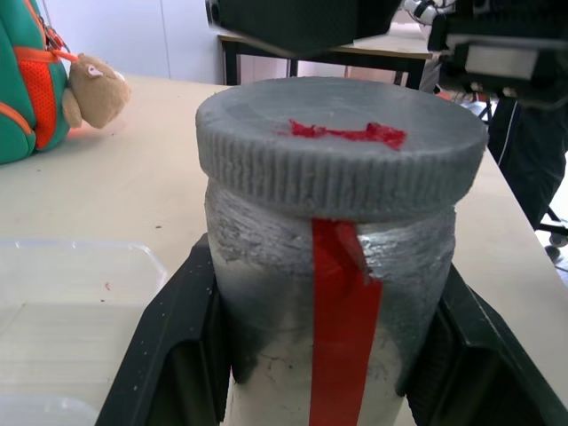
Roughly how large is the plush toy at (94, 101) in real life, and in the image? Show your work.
Physical span ≈ 7.3 cm
Edges: (89, 123), (104, 64)
Span in pixels = √((104 - 89)² + (123 - 64)²) = 61 px
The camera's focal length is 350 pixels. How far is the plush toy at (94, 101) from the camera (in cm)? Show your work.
Distance = focal length · physical span / span in pixels = 350 · 7.3 / 61 = 41.9 cm
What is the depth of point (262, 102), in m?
0.068
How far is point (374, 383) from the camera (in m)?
0.064
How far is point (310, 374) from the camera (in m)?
0.062
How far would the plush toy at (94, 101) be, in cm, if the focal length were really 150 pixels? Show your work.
Distance = focal length · physical span / span in pixels = 150 · 7.3 / 61 = 18.0 cm
